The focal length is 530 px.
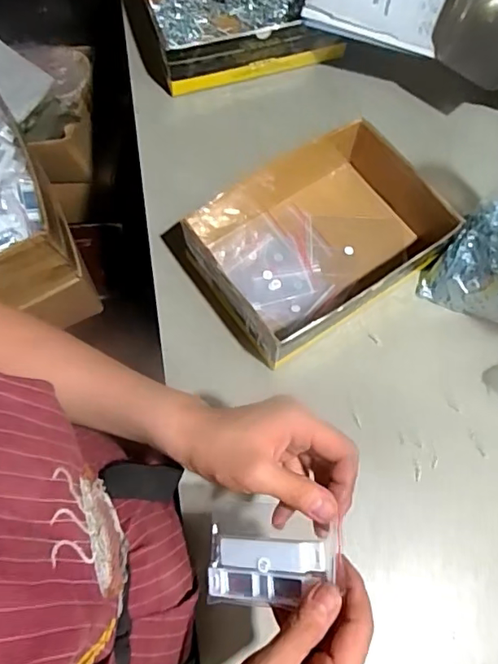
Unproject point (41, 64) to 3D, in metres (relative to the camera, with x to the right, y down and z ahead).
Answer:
(-0.386, -0.496, 0.987)

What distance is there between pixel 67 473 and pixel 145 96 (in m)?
0.56

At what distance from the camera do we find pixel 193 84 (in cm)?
68.8

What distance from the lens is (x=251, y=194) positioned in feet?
2.04

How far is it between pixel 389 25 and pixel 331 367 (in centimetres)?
42.3

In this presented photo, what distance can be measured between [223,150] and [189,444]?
0.44 meters

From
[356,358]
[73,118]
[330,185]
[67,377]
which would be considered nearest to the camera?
[67,377]

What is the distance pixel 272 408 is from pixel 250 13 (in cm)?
62.8

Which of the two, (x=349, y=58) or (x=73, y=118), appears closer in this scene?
(x=349, y=58)

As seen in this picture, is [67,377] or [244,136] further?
[244,136]

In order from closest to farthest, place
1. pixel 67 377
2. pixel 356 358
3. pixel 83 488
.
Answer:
pixel 83 488
pixel 67 377
pixel 356 358

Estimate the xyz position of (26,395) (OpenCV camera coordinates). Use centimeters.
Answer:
(-12.7, 3.6, 30.4)

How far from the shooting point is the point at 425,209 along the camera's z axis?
0.61m

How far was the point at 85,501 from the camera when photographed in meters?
0.31

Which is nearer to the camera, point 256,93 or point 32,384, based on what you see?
point 32,384

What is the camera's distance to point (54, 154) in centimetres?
99.5

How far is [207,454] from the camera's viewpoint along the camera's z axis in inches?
14.14

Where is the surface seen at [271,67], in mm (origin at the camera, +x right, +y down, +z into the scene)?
(30, -352, 708)

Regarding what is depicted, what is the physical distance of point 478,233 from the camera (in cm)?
57.0

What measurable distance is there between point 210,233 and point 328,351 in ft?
0.62

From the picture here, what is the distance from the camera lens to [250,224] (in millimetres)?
626

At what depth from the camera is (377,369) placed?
57.4 cm

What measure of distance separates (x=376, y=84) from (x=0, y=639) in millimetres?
735
